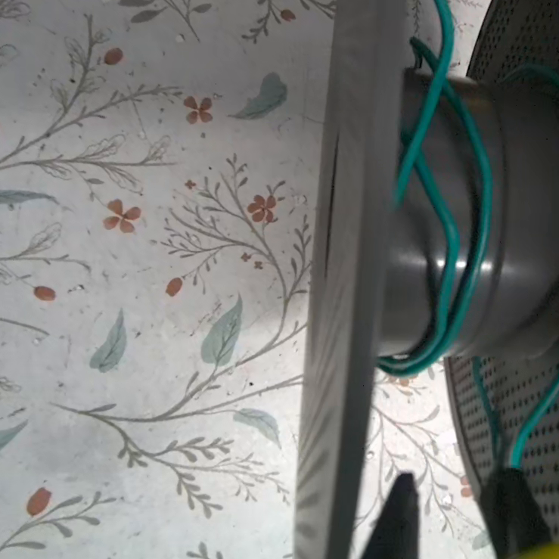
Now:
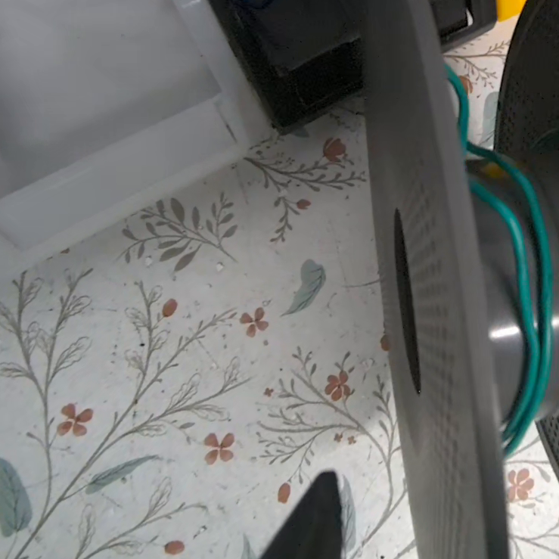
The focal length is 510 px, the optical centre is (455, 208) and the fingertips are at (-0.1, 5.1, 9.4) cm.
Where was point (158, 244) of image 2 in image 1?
out of view
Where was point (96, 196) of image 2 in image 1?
out of view
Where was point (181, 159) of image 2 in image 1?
out of view
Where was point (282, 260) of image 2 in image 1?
[247, 61]
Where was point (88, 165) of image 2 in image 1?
out of view
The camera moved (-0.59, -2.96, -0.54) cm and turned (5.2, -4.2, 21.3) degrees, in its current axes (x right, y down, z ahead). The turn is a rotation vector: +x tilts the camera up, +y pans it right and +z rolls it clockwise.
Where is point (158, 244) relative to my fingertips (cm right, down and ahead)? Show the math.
Same point in image 1: out of view, so can't triangulate
Estimated depth ≈ 24.1 cm
Right of the camera = (x − centre x) × depth ÷ focal length = (158 − 455) × 24.1 ÷ 510 = -14.0 cm
Down from the camera = (y − centre y) × depth ÷ focal length = (244 − 208) × 24.1 ÷ 510 = 1.7 cm
From the fingertips = (right, down, depth) − fingertips = (-14.0, 1.7, 24.1) − (-0.1, 5.1, 9.4) = (-13.9, -3.4, 14.7) cm
Is that point where the fingertips would close? no
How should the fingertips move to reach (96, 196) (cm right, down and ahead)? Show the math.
Same point in image 1: out of view, so can't triangulate
Estimated depth ≈ 20.5 cm
Right of the camera = (x − centre x) × depth ÷ focal length = (96 − 455) × 20.5 ÷ 510 = -14.4 cm
Down from the camera = (y − centre y) × depth ÷ focal length = (196 − 208) × 20.5 ÷ 510 = -0.5 cm
From the fingertips = (right, down, depth) − fingertips = (-14.4, -0.5, 20.5) − (-0.1, 5.1, 9.4) = (-14.3, -5.6, 11.1) cm
Is that point where the fingertips would close? no
